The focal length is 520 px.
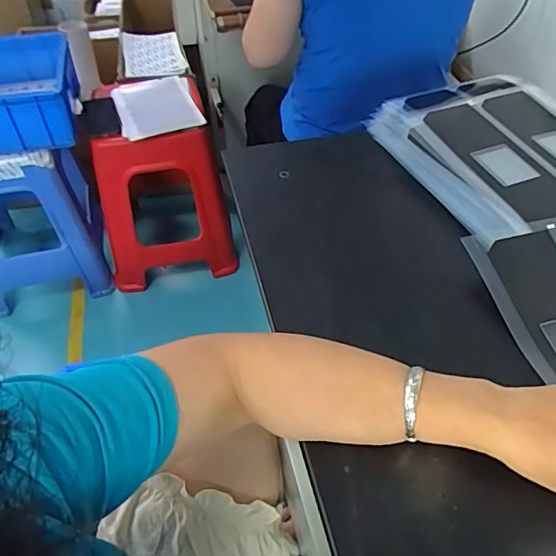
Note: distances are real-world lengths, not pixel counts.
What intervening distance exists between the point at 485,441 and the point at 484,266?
19.9 centimetres

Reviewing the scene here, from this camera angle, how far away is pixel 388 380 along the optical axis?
41.2 cm

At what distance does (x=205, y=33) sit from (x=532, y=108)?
88.1cm

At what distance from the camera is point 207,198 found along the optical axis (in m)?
1.362

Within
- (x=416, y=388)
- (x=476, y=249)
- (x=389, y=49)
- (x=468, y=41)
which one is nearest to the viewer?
(x=416, y=388)

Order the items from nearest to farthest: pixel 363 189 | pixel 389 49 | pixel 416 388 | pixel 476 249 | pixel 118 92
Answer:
pixel 416 388 → pixel 476 249 → pixel 363 189 → pixel 389 49 → pixel 118 92

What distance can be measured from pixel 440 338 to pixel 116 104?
100.7 centimetres

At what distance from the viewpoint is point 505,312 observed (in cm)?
51.8

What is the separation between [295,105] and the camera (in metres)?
1.007

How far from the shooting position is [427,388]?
406mm

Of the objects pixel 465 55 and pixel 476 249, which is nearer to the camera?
pixel 476 249

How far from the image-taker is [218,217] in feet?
4.663

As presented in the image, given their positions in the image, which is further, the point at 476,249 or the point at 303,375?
the point at 476,249

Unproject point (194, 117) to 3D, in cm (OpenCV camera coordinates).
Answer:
(-18.7, -36.0, 117.7)

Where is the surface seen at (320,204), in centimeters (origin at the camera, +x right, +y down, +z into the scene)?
(5.0, -8.6, 61.1)

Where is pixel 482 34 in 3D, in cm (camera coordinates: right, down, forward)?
(58.2, -69.3, 149.3)

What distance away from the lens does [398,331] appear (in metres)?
0.520

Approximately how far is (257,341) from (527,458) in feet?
0.730

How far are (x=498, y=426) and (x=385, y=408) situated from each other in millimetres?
83

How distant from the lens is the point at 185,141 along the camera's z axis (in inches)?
47.31

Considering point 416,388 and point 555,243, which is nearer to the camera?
point 416,388

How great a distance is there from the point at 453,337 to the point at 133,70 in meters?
1.326

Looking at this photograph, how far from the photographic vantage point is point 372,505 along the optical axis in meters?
0.400
